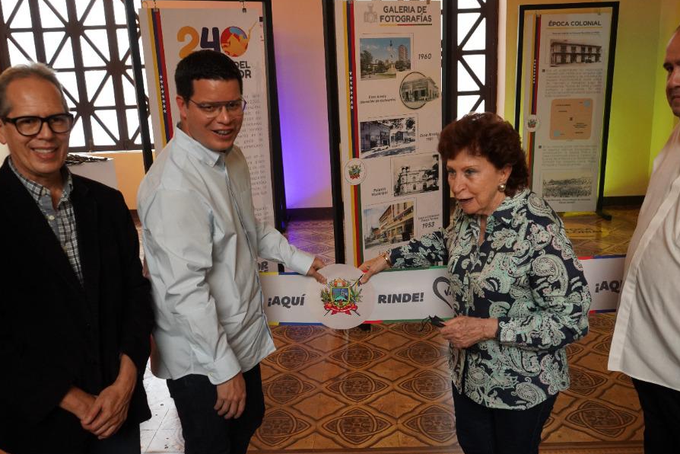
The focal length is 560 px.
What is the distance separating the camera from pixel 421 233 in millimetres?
4187

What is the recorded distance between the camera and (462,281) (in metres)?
1.79

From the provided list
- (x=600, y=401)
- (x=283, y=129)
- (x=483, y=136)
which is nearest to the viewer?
(x=483, y=136)

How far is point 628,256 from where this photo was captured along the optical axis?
198 cm

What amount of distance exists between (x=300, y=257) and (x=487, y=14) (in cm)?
662

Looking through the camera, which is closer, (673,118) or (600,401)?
(600,401)

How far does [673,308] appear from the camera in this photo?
1725mm

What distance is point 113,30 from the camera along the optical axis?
7974 millimetres

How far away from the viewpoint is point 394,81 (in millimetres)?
3863

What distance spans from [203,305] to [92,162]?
12.1ft

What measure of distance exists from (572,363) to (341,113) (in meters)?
2.23

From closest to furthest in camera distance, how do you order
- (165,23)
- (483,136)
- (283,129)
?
(483,136) < (165,23) < (283,129)

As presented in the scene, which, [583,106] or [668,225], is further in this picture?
[583,106]

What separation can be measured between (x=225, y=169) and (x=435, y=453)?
1.80 m

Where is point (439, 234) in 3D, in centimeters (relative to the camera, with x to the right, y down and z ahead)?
(38, 3, 214)

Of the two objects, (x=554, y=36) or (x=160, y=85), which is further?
(x=554, y=36)

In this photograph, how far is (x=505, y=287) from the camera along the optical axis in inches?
65.2

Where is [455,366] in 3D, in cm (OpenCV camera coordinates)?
(39, 48, 191)

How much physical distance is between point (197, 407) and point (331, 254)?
4.37 meters

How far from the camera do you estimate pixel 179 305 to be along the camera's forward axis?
165cm

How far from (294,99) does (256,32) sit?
3406 millimetres

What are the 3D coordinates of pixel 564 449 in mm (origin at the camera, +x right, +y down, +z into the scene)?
(1105, 1098, 2745)

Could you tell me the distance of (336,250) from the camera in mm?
4025
